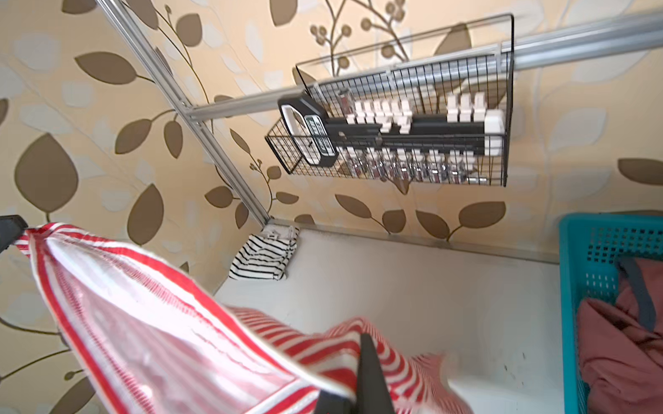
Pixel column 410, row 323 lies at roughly 58.7 cm from the camera.
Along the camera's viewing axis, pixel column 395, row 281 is 66.7 cm out.
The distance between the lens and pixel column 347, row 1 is 43.5 cm.
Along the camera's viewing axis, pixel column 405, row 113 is 34.1 cm out.
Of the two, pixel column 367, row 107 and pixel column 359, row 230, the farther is pixel column 359, row 230.
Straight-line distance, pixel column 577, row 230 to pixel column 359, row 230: 51.4 cm.
